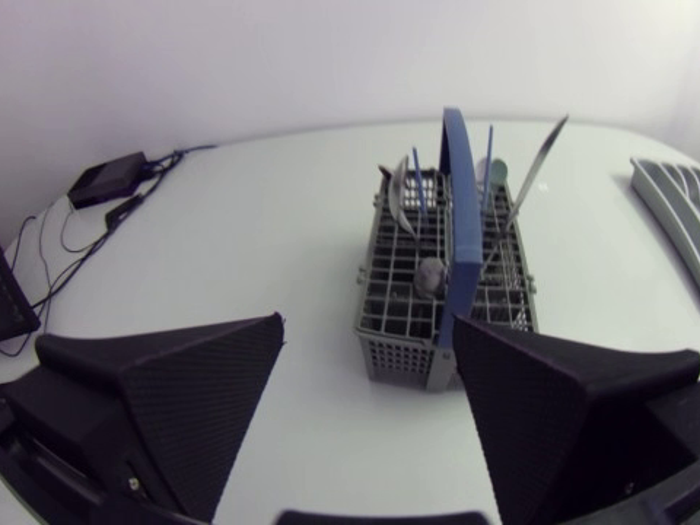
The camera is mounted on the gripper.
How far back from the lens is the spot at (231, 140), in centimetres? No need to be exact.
Approximately 74 centimetres.
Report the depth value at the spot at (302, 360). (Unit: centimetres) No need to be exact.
The spot at (302, 360) sits about 37 centimetres away.
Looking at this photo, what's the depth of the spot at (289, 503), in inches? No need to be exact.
Roughly 10 inches.
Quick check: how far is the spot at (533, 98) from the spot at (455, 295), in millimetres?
729 millimetres
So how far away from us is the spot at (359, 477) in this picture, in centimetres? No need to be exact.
Its depth is about 28 centimetres.
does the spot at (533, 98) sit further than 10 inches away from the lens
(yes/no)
yes
